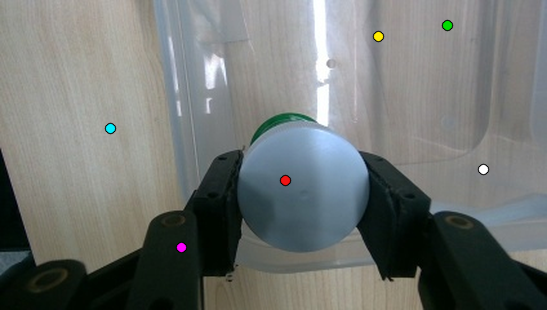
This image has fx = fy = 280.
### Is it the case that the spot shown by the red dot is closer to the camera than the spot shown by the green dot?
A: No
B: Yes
B

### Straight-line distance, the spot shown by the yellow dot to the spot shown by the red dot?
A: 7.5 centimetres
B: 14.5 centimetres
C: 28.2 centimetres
B

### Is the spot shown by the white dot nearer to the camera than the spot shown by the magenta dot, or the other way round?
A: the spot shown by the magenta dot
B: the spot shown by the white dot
A

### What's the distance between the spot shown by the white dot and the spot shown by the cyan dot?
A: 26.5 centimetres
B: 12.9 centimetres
A

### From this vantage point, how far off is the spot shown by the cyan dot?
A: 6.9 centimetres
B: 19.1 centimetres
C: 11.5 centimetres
B

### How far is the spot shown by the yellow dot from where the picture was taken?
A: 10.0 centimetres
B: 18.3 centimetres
B

